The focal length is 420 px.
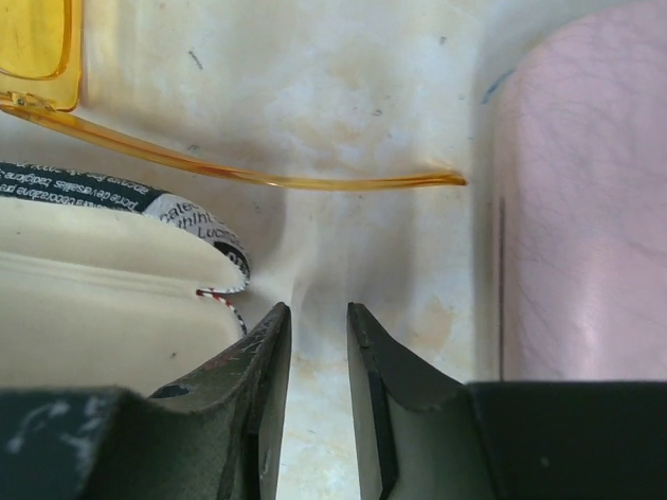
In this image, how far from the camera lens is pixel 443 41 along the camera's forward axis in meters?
0.128

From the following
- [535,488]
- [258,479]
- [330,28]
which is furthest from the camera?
[330,28]

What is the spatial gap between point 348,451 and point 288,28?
0.528ft

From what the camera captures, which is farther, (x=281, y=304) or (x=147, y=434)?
(x=281, y=304)

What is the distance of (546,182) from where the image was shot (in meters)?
0.098

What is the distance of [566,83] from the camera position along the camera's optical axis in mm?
94

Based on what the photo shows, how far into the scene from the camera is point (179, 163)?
0.155 metres

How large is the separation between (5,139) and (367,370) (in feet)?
0.584

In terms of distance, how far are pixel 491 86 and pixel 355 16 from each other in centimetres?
4.8

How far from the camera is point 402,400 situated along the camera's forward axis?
0.211 feet

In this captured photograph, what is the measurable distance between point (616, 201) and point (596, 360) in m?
0.039

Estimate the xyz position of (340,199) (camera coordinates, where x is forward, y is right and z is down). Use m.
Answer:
(0.146, 0.002, -0.018)

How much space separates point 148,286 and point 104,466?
14.4 centimetres

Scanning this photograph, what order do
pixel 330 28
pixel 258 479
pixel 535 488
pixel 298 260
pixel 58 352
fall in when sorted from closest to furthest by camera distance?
1. pixel 535 488
2. pixel 258 479
3. pixel 330 28
4. pixel 298 260
5. pixel 58 352

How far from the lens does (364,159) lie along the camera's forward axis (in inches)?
5.56

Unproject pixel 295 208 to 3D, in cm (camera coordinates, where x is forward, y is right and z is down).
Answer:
(15.0, -1.4, -1.5)

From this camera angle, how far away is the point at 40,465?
0.097 ft

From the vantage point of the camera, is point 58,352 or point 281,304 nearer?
point 281,304

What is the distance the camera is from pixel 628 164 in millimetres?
92

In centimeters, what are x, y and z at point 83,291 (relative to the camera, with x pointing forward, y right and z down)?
(17.2, -10.5, 1.8)

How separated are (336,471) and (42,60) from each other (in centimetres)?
19.5

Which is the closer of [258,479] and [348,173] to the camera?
[258,479]

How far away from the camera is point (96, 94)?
15.6 centimetres
